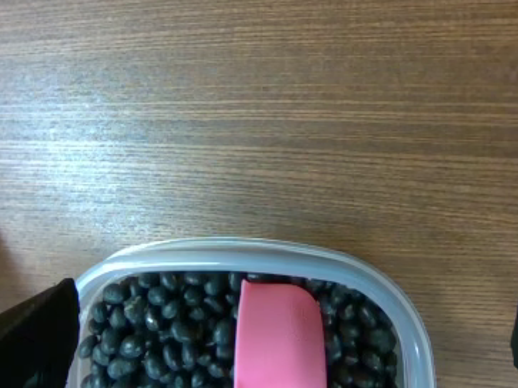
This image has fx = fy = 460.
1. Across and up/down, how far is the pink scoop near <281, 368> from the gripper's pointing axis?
0.9 centimeters left / 8.1 centimeters down
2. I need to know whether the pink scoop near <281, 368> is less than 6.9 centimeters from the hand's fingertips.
no
